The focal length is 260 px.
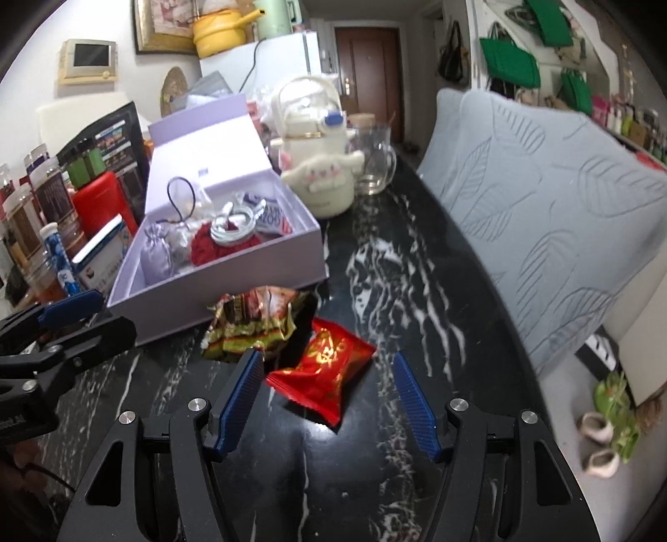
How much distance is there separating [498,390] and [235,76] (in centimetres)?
122.2

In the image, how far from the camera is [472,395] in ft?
0.503

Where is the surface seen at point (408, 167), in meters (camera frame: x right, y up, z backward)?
(0.173, 0.253, -0.495)

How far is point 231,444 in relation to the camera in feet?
0.225

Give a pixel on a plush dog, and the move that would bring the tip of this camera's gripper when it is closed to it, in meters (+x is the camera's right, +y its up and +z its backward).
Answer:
(321, 166), offset (-0.009, 0.170, -0.140)

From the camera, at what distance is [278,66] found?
0.743 meters

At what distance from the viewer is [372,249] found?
11.30 inches

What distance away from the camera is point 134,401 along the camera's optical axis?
16.6 centimetres

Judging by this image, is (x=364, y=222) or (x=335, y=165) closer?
(x=335, y=165)

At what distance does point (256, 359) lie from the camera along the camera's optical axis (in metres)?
0.110

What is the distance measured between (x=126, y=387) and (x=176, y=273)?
0.524ft

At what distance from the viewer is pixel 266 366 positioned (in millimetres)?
191

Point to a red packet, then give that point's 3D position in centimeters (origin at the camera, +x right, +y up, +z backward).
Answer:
(325,370), at (-0.2, -5.3, -15.2)

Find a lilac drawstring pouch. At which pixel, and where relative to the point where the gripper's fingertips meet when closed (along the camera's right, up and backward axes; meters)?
(156, 257), offset (-0.197, 0.068, -0.114)

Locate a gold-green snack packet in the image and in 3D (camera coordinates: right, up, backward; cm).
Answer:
[249,323], at (-5.8, -2.9, -18.3)

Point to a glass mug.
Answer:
[375,163]

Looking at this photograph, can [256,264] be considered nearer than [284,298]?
No

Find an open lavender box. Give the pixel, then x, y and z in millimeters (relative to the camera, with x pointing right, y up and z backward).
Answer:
[174,302], at (-141, -16, -204)

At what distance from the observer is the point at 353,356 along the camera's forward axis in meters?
0.165

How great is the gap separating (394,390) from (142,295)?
224 millimetres

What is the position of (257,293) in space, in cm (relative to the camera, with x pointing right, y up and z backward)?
(-5.3, -0.7, -18.9)

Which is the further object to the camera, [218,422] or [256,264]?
[256,264]

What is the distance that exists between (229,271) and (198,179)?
251 mm
